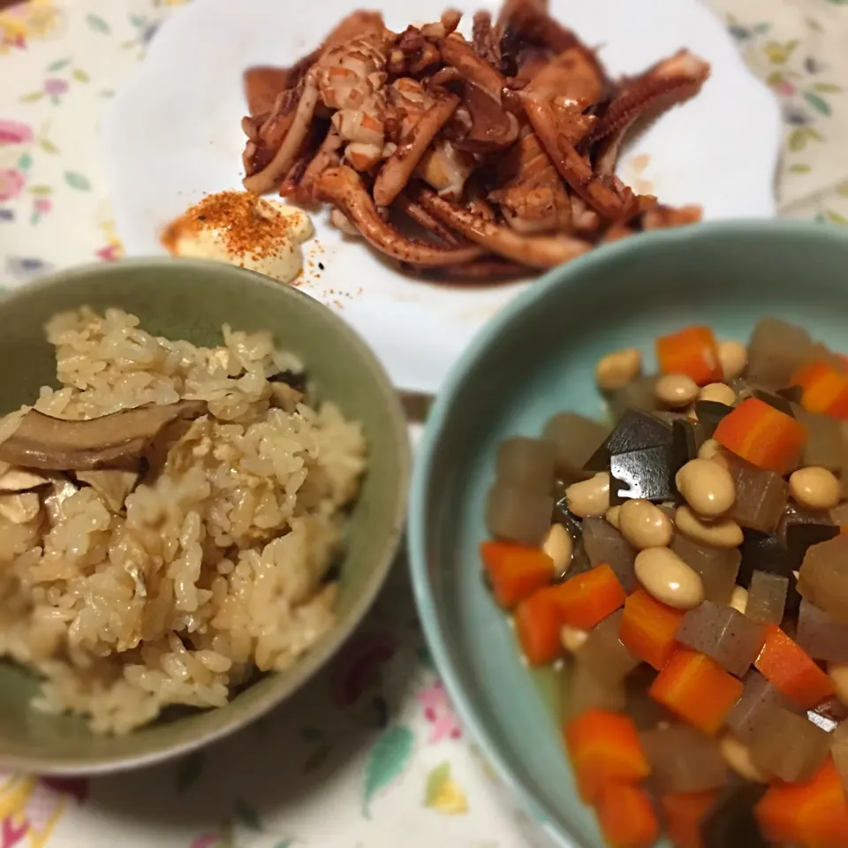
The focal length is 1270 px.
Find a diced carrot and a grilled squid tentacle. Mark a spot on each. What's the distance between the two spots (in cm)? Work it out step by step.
Diced carrot: pixel (762, 435), depth ≈ 29.9 cm
Grilled squid tentacle: pixel (381, 230), depth ≈ 35.9 cm
Offset in the image plane ≈ 10.9 cm
Depth offset = 35.9 - 29.9 = 6.0 cm
Straight-line distance = √(offset in the image plane² + depth offset²) = √(10.9² + 6.0²) = 12.4 cm
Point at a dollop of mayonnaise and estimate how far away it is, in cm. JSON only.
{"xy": [243, 234], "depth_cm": 35.9}
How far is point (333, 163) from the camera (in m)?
0.37
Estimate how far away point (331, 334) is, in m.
0.30
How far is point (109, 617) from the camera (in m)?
0.27
